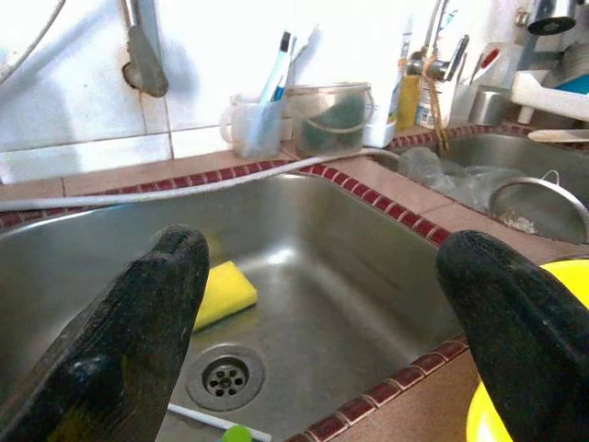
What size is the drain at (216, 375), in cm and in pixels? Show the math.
Real size ≈ 8.0 cm
Edges: (191, 369), (260, 386)
Apparent size = √((260 − 191)² + (386 − 369)²) = 71 px
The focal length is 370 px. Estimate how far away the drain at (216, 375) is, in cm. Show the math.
Distance = focal length × real size ÷ apparent size = 370 × 8.0 ÷ 71 = 41.7 cm
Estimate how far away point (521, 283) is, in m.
0.072
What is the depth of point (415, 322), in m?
0.411
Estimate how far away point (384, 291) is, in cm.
43.8
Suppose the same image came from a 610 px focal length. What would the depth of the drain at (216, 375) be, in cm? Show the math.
Distance = focal length × real size ÷ apparent size = 610 × 8.0 ÷ 71 = 68.7 cm
